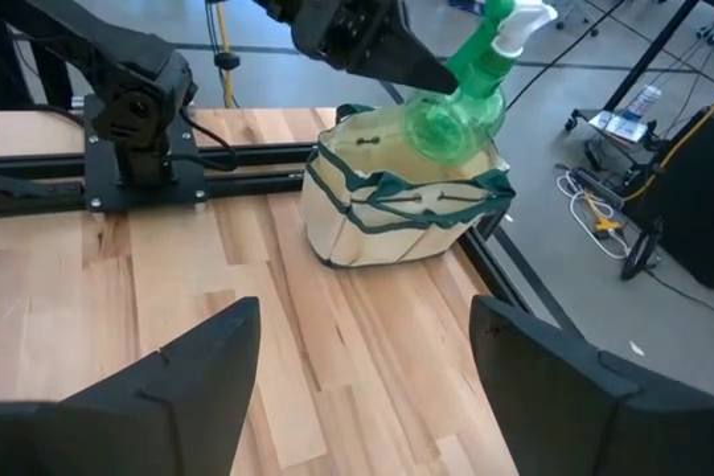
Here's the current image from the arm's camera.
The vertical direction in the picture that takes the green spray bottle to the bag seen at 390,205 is down.
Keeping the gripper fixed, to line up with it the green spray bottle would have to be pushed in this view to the left.
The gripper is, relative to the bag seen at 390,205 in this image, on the left.
